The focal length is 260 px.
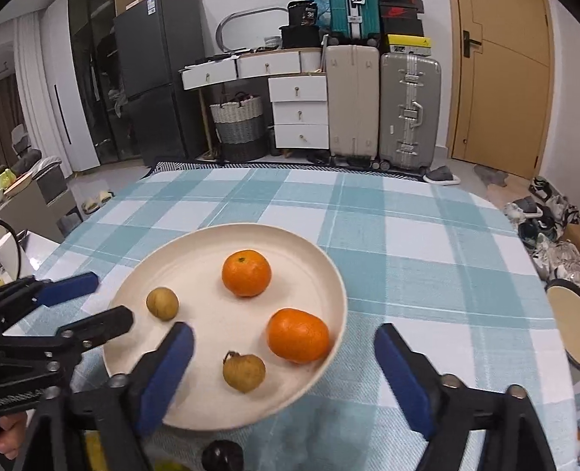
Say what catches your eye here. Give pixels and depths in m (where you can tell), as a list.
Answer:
- dark round fruit [223, 459]: 0.100 m
- round stool [578, 327]
- cream plate [212, 409]: 0.139 m

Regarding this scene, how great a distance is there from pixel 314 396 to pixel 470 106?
7.601 ft

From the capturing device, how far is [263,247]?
265mm

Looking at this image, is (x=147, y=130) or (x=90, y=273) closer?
(x=90, y=273)

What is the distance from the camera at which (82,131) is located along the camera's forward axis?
2.09 m

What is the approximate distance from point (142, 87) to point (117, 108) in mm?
521

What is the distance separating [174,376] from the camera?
0.08 m

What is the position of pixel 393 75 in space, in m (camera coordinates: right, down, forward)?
(0.586, -0.926, 1.215)

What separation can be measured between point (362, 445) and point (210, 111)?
2.09 meters

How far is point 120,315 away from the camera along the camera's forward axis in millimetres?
141

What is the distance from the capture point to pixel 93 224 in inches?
14.36

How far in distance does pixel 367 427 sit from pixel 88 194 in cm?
263.5

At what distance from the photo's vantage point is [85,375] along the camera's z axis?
0.16 meters

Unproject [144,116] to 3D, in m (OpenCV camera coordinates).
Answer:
(-1.141, -0.980, 1.714)

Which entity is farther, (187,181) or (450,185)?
(450,185)

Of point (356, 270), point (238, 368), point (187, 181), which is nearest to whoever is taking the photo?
point (238, 368)

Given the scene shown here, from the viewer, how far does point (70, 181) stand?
2416mm

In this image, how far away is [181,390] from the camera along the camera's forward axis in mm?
151
